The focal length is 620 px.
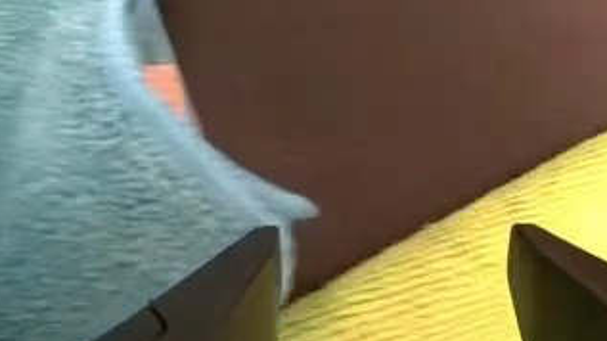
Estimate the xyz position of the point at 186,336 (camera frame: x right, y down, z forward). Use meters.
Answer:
(-0.012, 0.018, 0.068)

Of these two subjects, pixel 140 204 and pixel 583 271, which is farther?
pixel 140 204

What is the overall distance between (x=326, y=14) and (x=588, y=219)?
0.09 m

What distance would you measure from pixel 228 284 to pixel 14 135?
92 mm

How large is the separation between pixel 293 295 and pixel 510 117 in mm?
79

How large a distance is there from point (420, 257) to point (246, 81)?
2.54 inches

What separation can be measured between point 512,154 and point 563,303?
0.09m

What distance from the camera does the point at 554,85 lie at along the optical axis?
0.18 m

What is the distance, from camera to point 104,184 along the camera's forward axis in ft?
0.48

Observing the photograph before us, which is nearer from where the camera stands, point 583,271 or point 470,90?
point 583,271

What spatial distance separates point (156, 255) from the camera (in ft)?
0.48

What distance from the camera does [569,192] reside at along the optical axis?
159mm

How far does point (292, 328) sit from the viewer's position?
0.480 ft

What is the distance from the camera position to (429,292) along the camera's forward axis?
149mm

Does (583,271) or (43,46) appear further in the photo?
(43,46)

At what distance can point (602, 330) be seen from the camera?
0.244 feet

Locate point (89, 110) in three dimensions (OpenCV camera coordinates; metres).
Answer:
(-0.050, -0.014, 0.149)

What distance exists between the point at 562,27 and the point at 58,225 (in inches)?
5.91

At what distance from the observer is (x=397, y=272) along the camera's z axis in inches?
5.93

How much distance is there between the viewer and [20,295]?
5.74 inches

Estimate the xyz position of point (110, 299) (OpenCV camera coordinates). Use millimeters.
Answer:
(-44, 30, 147)
